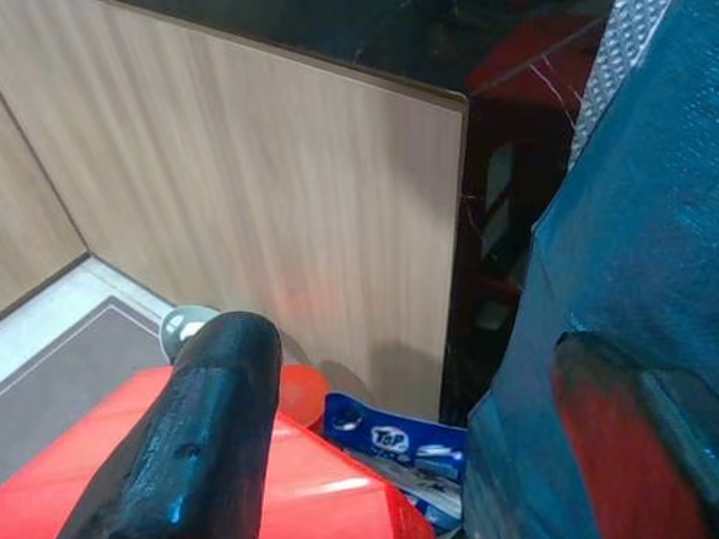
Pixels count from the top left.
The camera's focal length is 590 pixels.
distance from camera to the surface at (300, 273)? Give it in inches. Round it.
30 in.
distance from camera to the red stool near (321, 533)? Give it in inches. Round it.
13 in.
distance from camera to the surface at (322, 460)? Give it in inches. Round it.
14 in.
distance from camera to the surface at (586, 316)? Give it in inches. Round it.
13 in.
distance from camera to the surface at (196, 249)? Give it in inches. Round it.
36 in.
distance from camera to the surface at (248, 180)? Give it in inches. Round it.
27 in.
